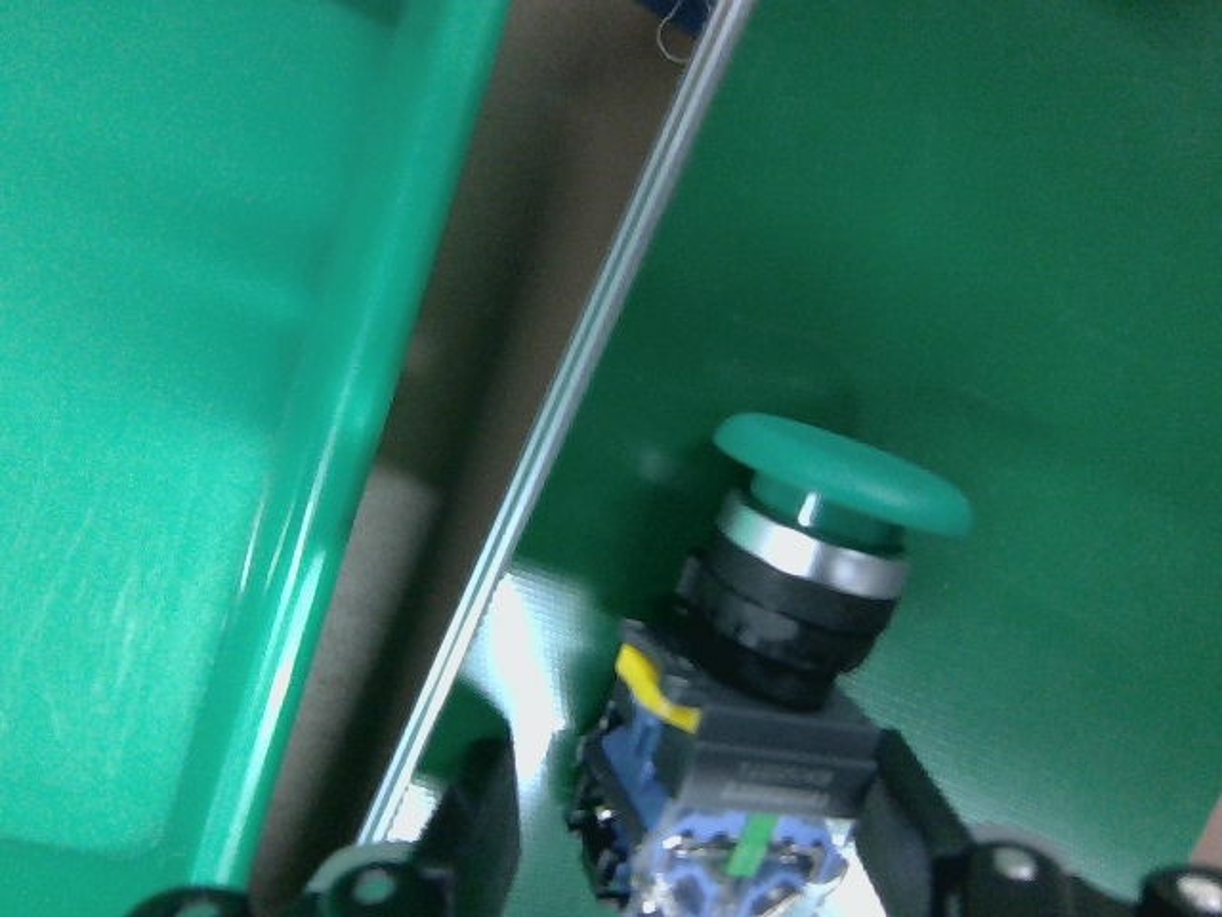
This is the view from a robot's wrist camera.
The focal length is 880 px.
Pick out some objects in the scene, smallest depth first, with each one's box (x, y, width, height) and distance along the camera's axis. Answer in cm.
- green plastic tray: [426, 0, 796, 917], 14.7 cm
- green plastic tray: [0, 0, 504, 917], 18.5 cm

